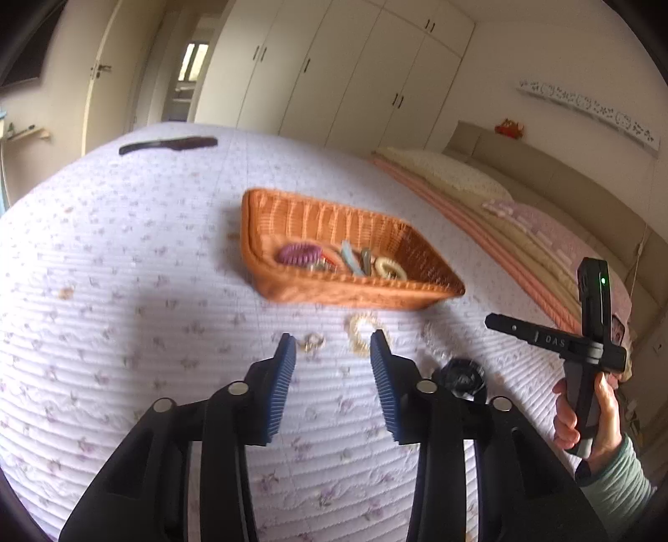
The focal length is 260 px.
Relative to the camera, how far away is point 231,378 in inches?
6.95

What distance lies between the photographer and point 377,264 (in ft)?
1.160

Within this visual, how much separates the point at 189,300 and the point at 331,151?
1339 mm

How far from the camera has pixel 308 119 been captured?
180.9 centimetres

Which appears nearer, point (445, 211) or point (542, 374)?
point (542, 374)

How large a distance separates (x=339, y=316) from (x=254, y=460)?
0.583 feet

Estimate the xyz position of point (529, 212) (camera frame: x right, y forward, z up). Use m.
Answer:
(0.718, 0.720, 0.232)

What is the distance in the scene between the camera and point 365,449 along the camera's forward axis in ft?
0.538

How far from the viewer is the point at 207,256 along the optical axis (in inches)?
10.96

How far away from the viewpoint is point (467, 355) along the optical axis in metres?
0.301

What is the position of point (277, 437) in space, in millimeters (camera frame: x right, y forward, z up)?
(-40, 152, -114)

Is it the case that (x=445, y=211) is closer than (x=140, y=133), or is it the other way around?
(x=140, y=133)

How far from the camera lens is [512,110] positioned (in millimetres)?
1277

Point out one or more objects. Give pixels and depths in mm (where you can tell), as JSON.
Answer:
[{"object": "quilted bedspread", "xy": [125, 292], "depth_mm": 189}, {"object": "basket", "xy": [334, 259], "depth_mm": 341}, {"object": "purple coil tie", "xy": [299, 252]}, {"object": "small earring", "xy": [311, 343], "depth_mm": 236}, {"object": "gold bracelet", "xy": [363, 334]}, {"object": "dark watch", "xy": [461, 377], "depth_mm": 235}]

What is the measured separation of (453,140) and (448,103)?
730mm

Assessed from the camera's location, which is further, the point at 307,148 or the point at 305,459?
the point at 307,148

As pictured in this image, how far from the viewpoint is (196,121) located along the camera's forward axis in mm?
1523

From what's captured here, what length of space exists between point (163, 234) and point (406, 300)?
12.69 inches
